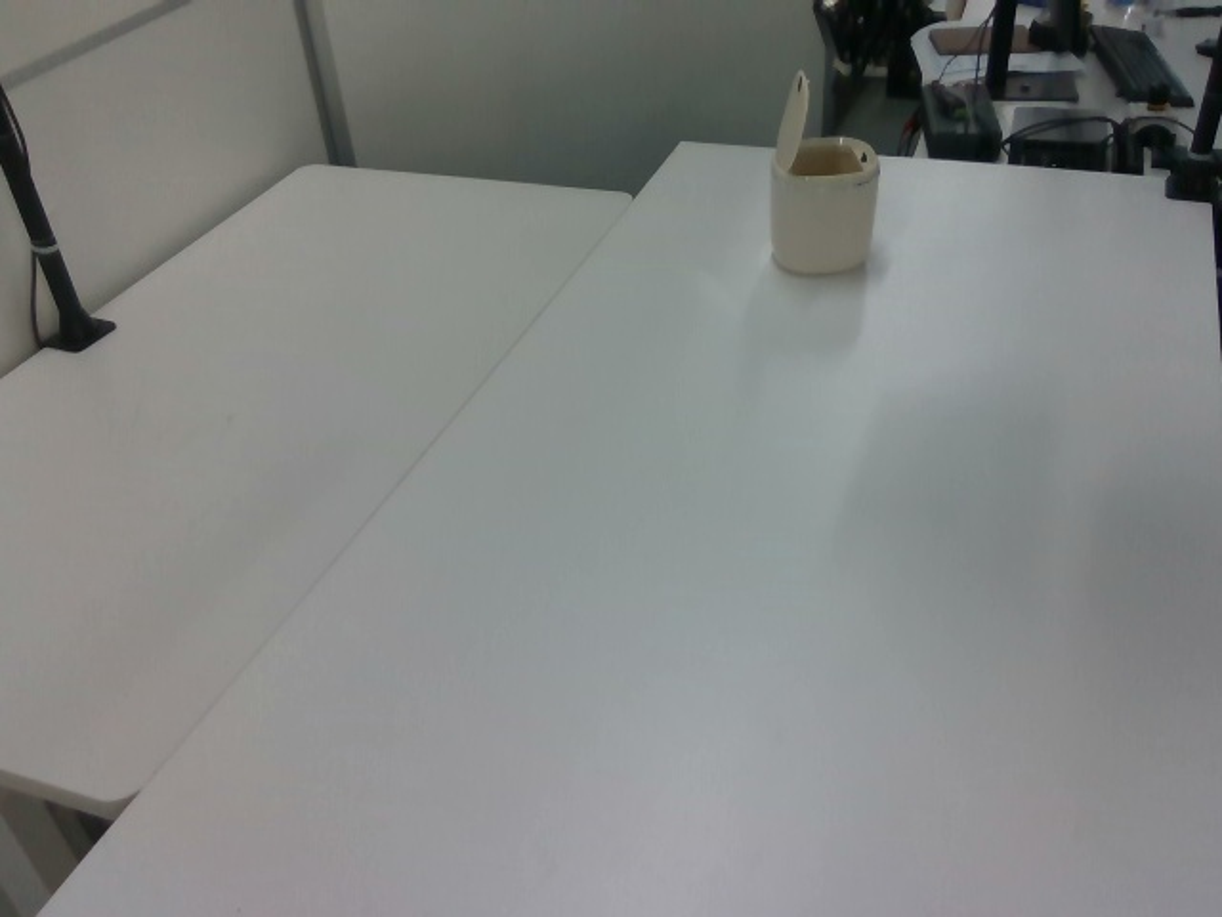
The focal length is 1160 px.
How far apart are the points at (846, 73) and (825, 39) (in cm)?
4.5
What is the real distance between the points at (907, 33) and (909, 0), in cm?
3.5
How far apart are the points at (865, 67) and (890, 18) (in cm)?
5.6
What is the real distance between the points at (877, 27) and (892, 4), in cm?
2.4
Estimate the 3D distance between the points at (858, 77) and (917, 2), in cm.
8.3
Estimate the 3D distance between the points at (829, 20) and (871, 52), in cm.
7.3
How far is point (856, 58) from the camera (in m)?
1.10
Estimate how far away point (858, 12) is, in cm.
106.0
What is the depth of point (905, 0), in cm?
107.5
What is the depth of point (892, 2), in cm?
106.9
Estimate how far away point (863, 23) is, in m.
1.07
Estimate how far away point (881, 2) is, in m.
1.06
